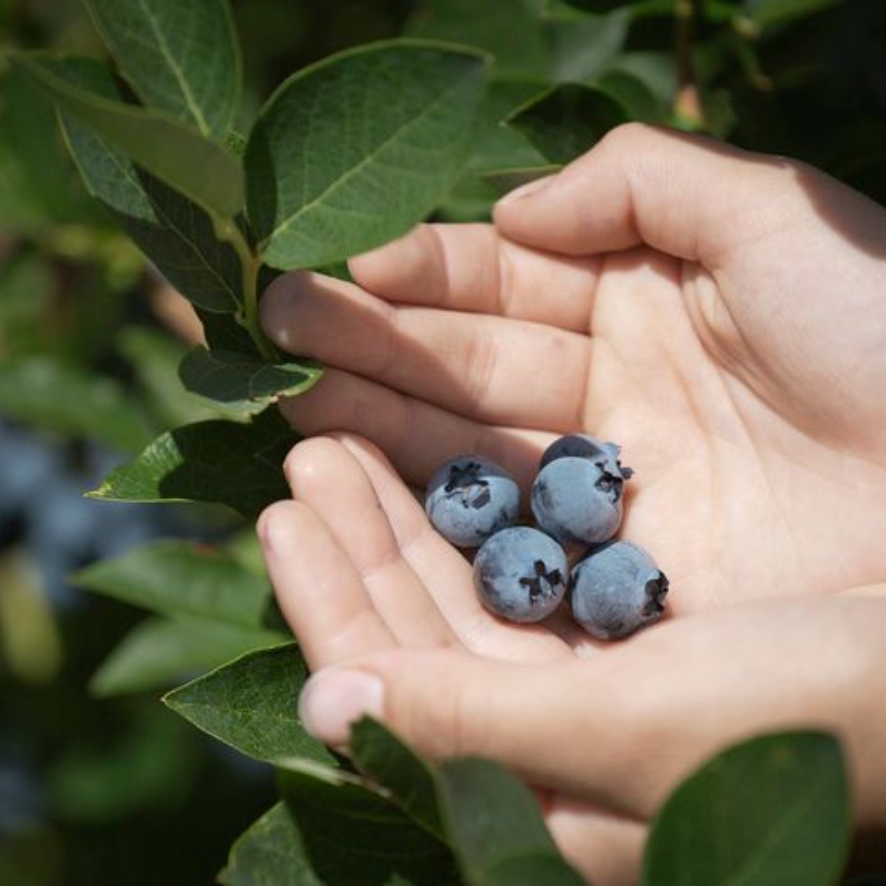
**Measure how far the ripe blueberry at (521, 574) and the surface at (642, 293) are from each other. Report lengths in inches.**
Roughly 2.8 inches.

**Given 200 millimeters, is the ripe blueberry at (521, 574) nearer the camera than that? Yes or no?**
no

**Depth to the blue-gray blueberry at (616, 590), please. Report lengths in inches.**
Around 13.1 inches.

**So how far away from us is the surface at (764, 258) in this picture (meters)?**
It's 0.346 meters away.

